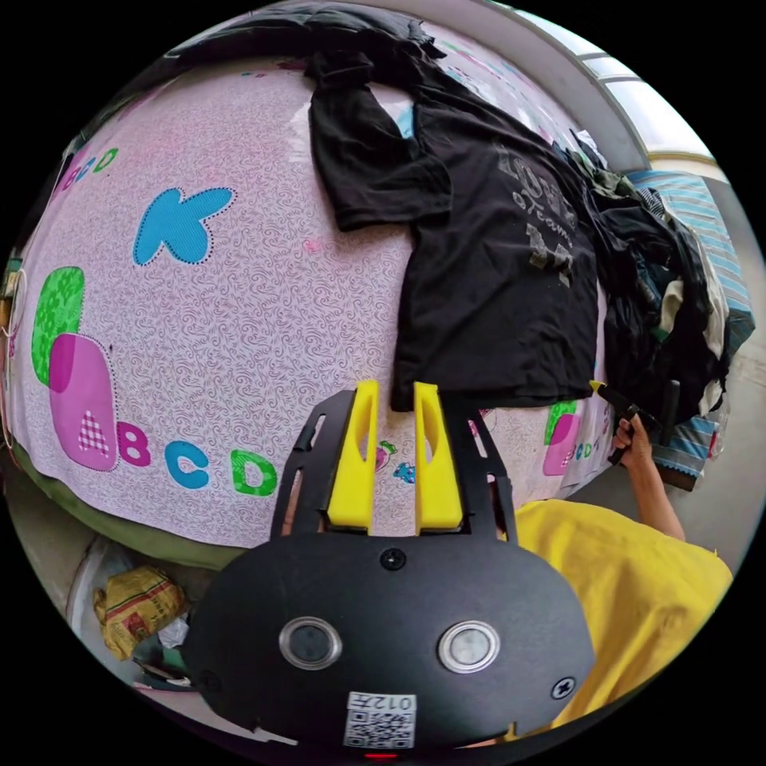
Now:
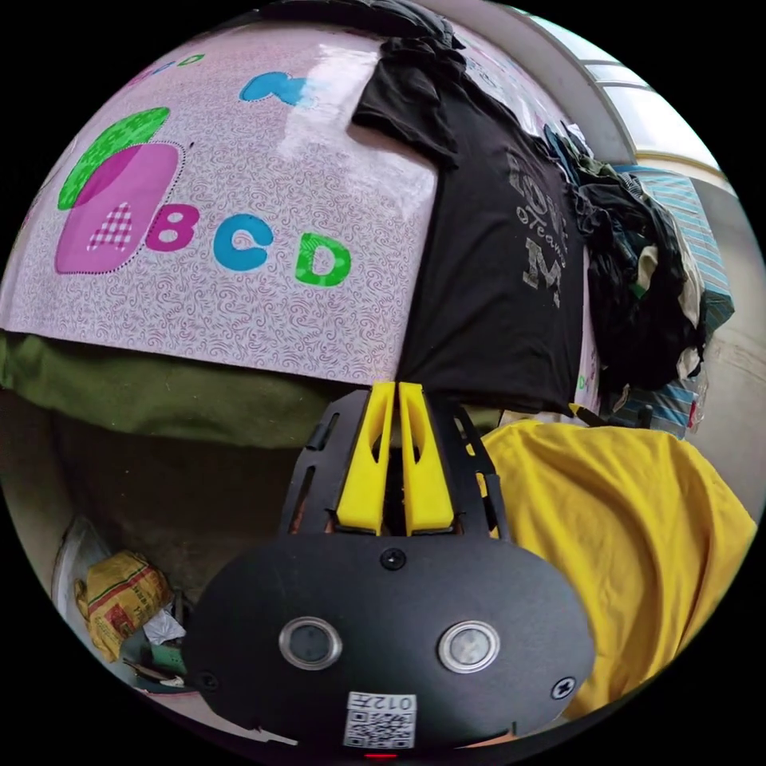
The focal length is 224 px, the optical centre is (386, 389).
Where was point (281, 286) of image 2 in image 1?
[227, 498]
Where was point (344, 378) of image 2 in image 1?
hidden
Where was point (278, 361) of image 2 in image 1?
[240, 541]
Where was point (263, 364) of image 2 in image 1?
[231, 543]
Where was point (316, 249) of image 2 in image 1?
[245, 465]
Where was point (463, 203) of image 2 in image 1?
[416, 343]
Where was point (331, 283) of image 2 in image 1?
[264, 492]
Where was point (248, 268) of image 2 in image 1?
[199, 486]
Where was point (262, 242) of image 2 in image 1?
[201, 465]
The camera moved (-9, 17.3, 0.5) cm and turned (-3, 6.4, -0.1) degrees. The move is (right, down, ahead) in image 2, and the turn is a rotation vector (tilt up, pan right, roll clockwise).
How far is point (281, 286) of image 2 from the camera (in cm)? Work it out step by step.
Same point in image 1: (227, 498)
Lens distortion: too large to triangulate
Depth ≈ 15.0 cm
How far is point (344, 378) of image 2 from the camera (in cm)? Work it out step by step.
Same point in image 1: hidden, so can't triangulate
Depth ≈ 18.6 cm
